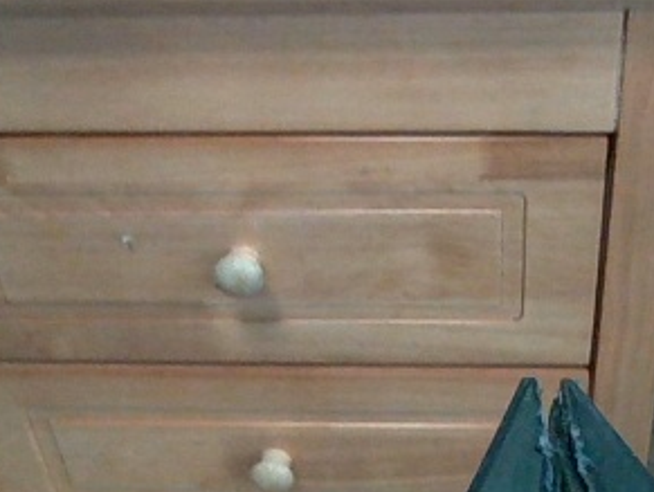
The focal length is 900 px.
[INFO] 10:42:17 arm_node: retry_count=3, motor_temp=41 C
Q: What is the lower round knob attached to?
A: the front of a drawer
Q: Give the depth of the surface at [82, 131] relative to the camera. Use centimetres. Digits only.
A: 44.8
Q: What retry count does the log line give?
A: 3
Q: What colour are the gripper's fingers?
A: dark green
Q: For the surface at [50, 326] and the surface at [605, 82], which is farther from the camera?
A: surface at [50, 326]
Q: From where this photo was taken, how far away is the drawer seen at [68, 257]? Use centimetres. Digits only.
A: 49.3
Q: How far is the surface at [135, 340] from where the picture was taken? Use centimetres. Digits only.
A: 52.0
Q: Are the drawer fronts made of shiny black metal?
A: No, the drawer fronts look like light brown wood.
